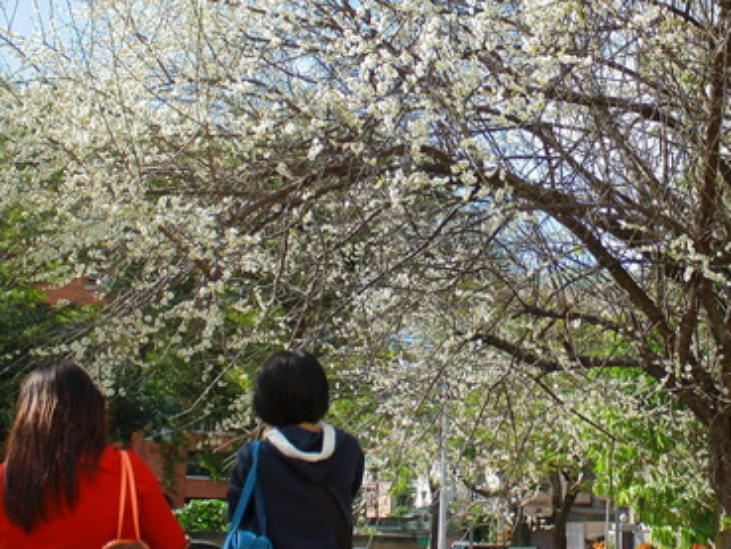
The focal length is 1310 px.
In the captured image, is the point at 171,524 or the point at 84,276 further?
the point at 84,276

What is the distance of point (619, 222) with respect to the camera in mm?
7838

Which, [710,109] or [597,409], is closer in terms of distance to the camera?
[710,109]

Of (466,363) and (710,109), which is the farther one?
(466,363)

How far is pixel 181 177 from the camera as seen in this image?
27.9 ft

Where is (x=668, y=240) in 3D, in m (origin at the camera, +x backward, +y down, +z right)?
(-7.17, -0.18, 1.68)

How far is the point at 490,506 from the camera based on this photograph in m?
24.6

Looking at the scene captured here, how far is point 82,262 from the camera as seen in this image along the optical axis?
991cm

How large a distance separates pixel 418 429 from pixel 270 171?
10.0ft

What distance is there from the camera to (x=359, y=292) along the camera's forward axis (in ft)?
24.2

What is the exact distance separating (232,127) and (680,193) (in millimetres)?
2782

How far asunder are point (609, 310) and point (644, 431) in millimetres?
4584

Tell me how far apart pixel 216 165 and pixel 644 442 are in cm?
765

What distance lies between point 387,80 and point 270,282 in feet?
7.53

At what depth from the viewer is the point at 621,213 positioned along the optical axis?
7907mm

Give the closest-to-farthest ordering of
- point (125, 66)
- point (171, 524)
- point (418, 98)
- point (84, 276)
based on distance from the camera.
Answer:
1. point (171, 524)
2. point (418, 98)
3. point (125, 66)
4. point (84, 276)

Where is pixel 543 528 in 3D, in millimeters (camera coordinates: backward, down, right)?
(-45013, 8660, 6101)

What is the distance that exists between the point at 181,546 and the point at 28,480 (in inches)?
18.3

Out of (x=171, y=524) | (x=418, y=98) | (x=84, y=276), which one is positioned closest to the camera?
(x=171, y=524)

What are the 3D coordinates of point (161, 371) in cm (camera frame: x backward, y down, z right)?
(-2628, 187, -393)

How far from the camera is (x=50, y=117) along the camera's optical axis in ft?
29.1

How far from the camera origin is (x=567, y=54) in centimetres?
694

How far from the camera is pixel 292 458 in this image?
12.6ft
